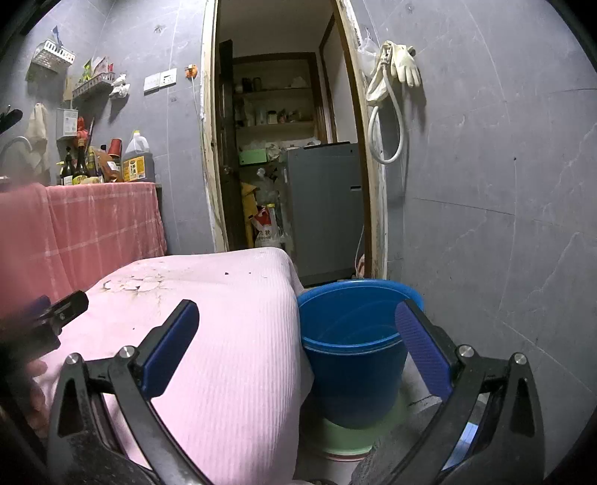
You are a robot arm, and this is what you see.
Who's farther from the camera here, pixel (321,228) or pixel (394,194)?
Pixel (321,228).
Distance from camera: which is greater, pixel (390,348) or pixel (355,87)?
Pixel (355,87).
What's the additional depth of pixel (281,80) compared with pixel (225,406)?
1.777 m.
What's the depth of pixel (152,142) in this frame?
0.795 m.
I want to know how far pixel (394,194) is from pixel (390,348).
0.806 m.
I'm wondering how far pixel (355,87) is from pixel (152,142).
0.970 m.
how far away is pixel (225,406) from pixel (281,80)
2.476 m.
